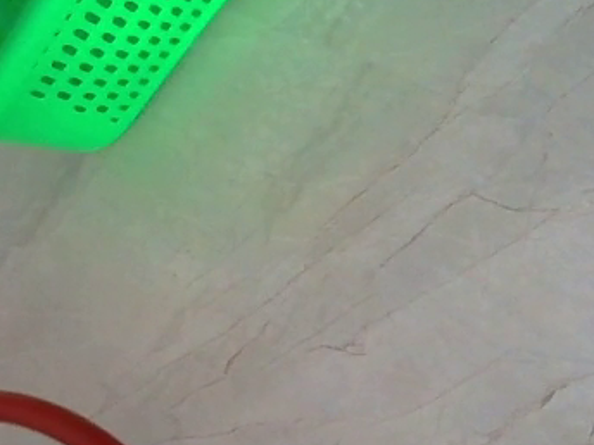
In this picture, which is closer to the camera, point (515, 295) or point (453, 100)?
point (515, 295)

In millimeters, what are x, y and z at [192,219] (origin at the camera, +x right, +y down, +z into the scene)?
(-45, -1, 286)

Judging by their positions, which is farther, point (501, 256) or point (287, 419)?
point (287, 419)

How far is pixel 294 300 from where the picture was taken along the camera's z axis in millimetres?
253

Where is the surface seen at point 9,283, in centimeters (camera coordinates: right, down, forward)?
(-15.1, 3.2, 34.0)

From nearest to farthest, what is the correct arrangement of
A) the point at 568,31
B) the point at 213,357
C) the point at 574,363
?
the point at 574,363, the point at 568,31, the point at 213,357

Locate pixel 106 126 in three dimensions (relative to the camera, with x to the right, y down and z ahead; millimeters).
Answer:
(-84, -42, 295)

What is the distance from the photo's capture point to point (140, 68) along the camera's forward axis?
281 mm

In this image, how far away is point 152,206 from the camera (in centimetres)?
30.0

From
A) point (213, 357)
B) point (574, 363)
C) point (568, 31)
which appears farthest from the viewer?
point (213, 357)

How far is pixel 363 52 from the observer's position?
26.2 centimetres

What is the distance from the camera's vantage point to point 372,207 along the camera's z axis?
24.6cm

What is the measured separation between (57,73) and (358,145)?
4.53 inches

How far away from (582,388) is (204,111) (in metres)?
0.18

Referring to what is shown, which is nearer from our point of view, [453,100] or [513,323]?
[513,323]

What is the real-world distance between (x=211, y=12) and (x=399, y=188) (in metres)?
0.12

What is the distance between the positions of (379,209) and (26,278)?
7.54 inches

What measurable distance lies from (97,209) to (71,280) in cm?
3.7

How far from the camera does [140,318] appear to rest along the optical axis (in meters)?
0.29

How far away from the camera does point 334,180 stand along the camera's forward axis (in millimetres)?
256

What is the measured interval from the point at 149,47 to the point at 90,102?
1.29 inches

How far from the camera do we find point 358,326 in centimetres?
23.8

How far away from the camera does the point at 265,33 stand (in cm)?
28.8
